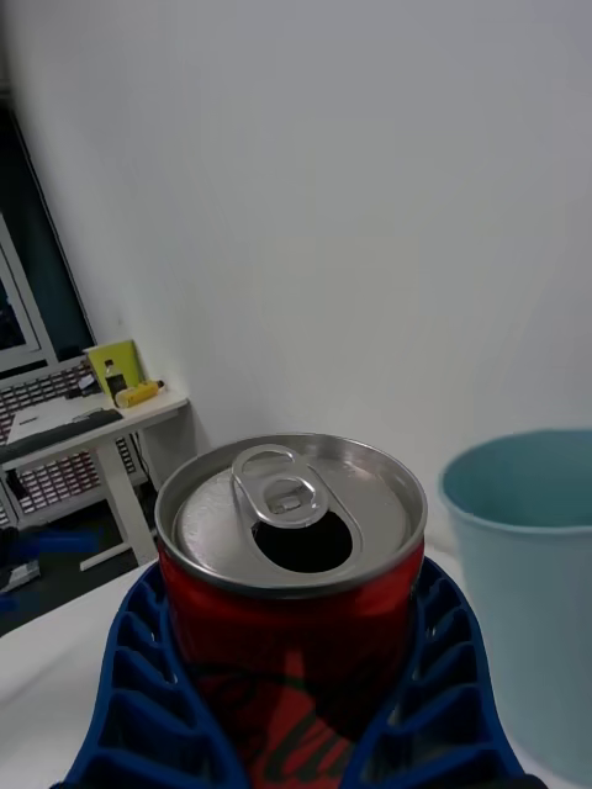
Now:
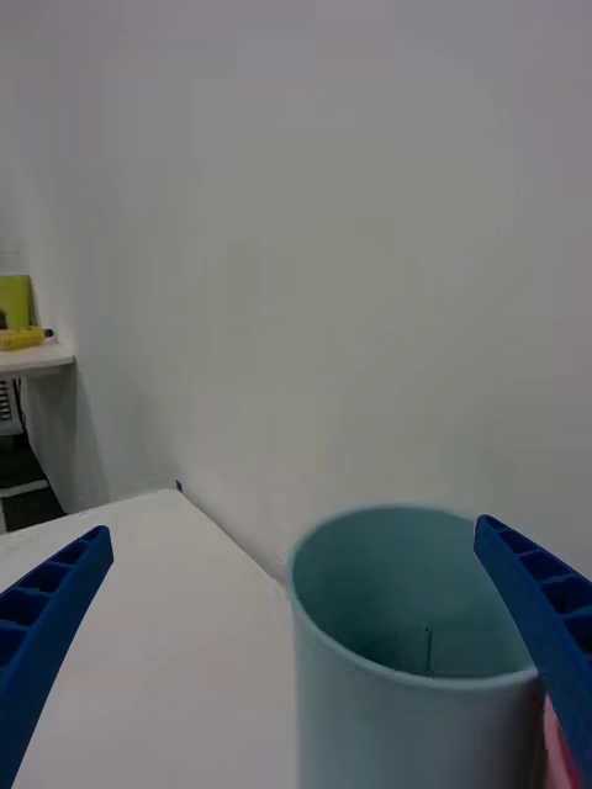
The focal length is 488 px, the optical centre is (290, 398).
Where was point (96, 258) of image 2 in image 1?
[194, 306]
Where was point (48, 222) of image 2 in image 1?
[143, 288]
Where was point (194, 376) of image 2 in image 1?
[305, 383]
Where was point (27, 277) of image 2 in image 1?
[131, 341]
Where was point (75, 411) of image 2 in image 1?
[196, 446]
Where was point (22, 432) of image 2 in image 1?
[147, 479]
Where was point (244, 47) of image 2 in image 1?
[298, 103]
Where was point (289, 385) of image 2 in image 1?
[394, 366]
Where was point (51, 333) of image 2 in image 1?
[162, 383]
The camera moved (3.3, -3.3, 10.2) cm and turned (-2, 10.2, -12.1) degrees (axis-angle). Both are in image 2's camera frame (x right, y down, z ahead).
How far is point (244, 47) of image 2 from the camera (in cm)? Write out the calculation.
Same point in image 1: (298, 103)
Lens distortion: too large to triangulate
Depth by eye: about 51.5 cm
